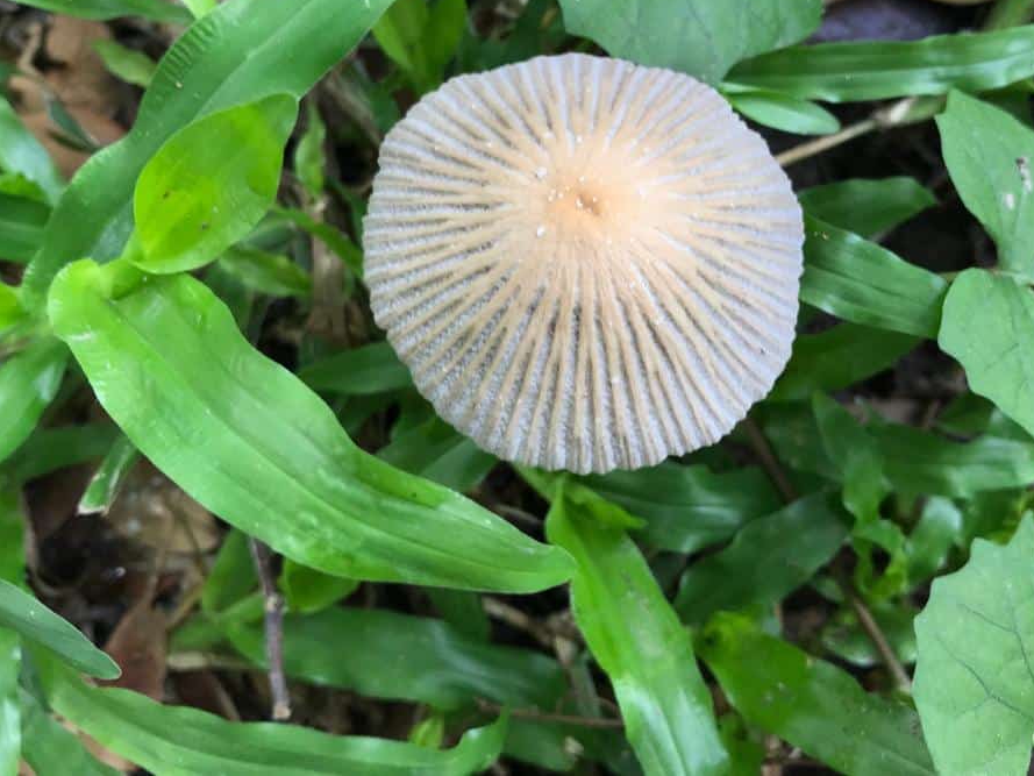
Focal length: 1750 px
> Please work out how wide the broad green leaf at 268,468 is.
1.2 cm
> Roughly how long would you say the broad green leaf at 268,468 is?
4.5 cm
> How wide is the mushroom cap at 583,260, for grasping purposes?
3.6 cm
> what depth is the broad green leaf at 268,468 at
13.8 cm
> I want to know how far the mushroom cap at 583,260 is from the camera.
13.6 cm
